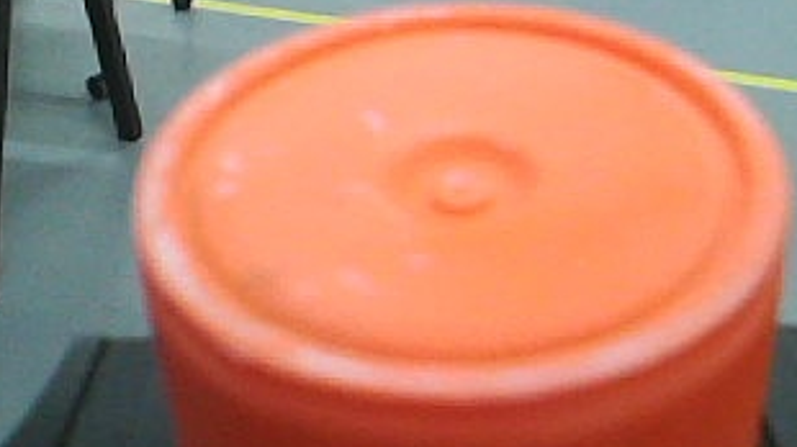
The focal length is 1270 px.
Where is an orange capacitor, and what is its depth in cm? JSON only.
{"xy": [469, 371], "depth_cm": 7.0}
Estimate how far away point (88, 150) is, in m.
2.333
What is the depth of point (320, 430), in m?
0.072
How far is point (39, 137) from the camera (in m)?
2.375
